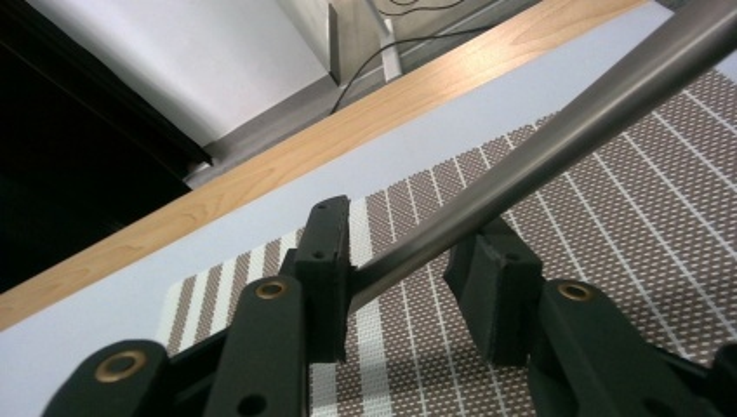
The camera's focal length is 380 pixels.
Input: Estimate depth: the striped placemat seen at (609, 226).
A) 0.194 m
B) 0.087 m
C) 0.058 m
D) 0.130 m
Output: D
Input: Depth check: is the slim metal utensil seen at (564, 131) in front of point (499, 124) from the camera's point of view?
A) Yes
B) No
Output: A
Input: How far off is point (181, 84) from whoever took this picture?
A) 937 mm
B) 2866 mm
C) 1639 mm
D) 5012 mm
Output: C
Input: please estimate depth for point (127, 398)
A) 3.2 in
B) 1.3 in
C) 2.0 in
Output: C
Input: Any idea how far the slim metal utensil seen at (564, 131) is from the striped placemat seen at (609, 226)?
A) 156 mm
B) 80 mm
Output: B
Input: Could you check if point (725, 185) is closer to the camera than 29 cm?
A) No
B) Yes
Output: B
